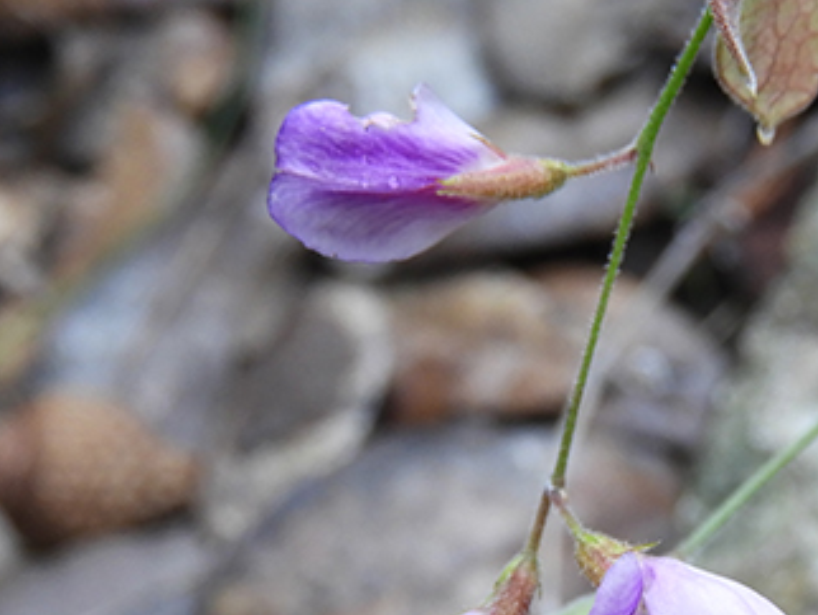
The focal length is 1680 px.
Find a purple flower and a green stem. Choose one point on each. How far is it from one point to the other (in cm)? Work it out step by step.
Purple flower: at (389, 179), depth ≈ 6.1 cm
Green stem: at (618, 263), depth ≈ 5.8 cm
Difference in the image plane ≈ 0.9 cm
Depth difference = 6.1 - 5.8 = 0.3 cm
Total distance = √(difference in the image plane² + depth difference²) = √(0.9² + 0.3²) = 0.9 cm
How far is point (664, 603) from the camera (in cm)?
5.9
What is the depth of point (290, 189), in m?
0.061
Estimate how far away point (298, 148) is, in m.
0.060
